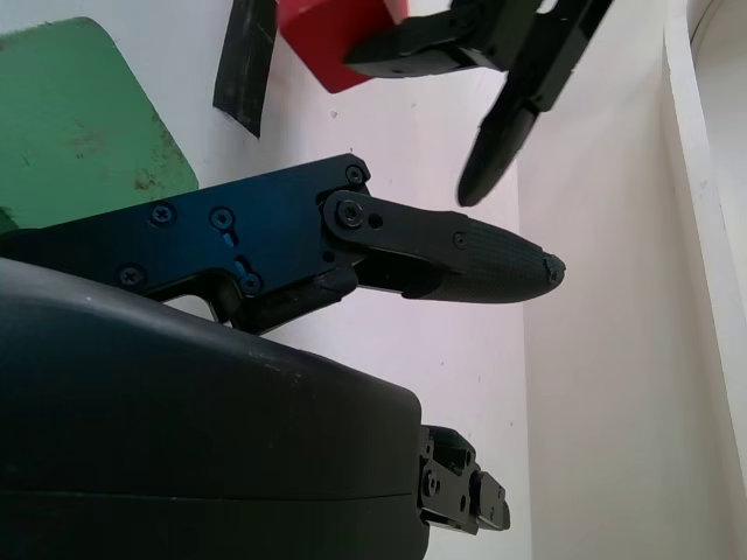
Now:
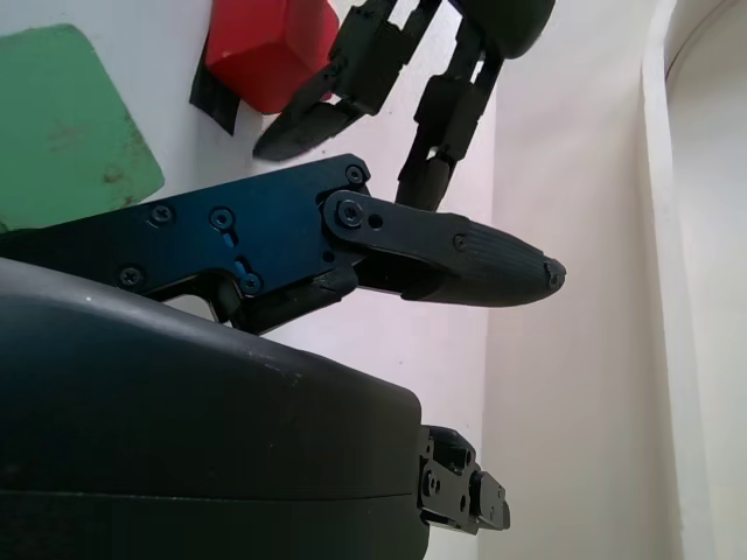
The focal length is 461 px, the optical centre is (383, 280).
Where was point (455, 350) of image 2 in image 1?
[495, 347]
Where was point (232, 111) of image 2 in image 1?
[257, 113]
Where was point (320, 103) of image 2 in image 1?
moved
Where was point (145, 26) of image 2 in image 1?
[163, 27]
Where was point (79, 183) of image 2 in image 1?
[110, 192]
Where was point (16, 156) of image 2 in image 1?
[40, 165]
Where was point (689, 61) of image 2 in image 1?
[714, 27]
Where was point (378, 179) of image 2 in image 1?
[407, 174]
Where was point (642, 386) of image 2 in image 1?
[691, 371]
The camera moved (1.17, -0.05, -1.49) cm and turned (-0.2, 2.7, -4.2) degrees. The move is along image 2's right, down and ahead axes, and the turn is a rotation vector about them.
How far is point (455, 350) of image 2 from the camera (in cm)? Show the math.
In image 1: (495, 347)
Lens distortion: small
Corrected for the turn = (495, 347) rotated by (0.2, -2.7, 4.2) degrees = (467, 352)
Parallax in x = 467 - 455 = 12 px
Pixels from centre = 467 - 383 = 84 px
Depth = (focal length * move right - pixels from centre * move ahead) / parallax = (461 * 1.17 - 84 * (-1.49)) / 12 = (539.37 - (-125.16)) / 12 = 664.53 / 12 = 55.4 cm
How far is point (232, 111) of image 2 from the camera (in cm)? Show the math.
In image 1: (257, 113)
Lens distortion: small
Corrected for the turn = (257, 113) rotated by (0.2, -2.7, 4.2) degrees = (246, 99)
Parallax in x = 246 - 232 = 14 px
Pixels from centre = 246 - 383 = -137 px
Depth = (focal length * move right - pixels from centre * move ahead) / parallax = (461 * 1.17 - (-137) * (-1.49)) / 14 = (539.37 - 204.13) / 14 = 335.24 / 14 = 23.9 cm
